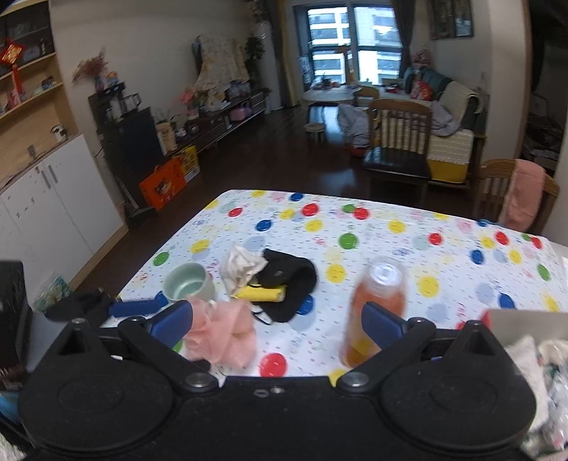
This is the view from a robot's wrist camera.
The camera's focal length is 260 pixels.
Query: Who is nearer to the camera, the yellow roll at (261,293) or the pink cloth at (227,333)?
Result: the pink cloth
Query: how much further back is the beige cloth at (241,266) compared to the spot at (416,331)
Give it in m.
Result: 0.393 metres
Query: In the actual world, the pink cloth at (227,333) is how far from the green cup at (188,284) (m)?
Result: 0.177 metres
